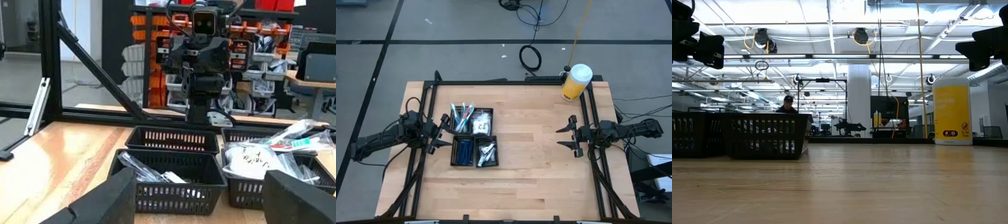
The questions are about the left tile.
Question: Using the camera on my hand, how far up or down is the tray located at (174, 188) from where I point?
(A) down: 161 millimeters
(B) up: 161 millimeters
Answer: (A)

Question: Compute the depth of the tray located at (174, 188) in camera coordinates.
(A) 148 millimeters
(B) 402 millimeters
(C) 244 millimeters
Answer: (B)

